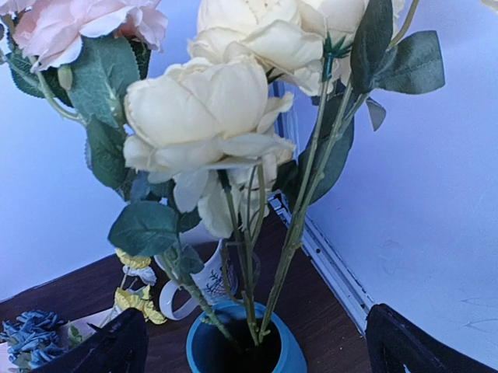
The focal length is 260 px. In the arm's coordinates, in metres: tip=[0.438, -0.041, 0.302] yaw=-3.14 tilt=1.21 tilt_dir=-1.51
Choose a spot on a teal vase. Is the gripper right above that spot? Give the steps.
Teal vase: at (208, 353)
Spot straight below the gripper: (275, 354)
Gap right in the picture: about -0.052 m
Gap up in the picture: about 0.005 m
Picture right, in the arm's axes = (cos(yaw), sin(yaw)) = (cos(-3.14), sin(-3.14)) = (-1.000, -0.002)
Picture up, in the arm's axes = (-sin(yaw), cos(yaw)) = (0.002, -1.000)
Move = gap right * picture right + gap up * picture up = -0.052 * (-1.000, -0.002) + 0.005 * (0.002, -1.000) = (0.052, -0.005) m
Goal = tip + move = (0.438, -0.041) + (0.052, -0.005) = (0.490, -0.046) m
Distance to move = sqrt(0.052^2 + (-0.005)^2) = 0.052 m
Lined up (within 0.02 m)? 0.052 >= 0.02, so no
